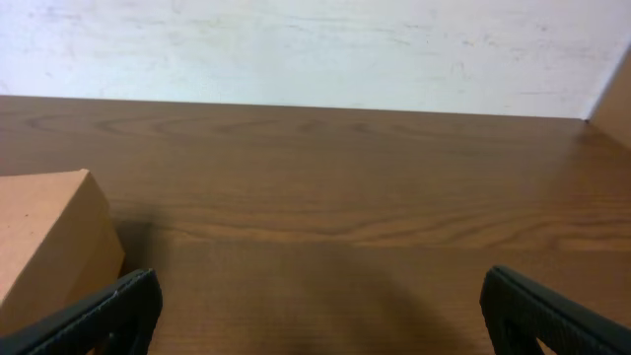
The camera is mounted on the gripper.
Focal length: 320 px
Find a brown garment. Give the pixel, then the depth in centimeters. I can't spot any brown garment.
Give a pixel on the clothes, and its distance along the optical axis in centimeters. This photo doesn't show any clothes.
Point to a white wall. 315,49
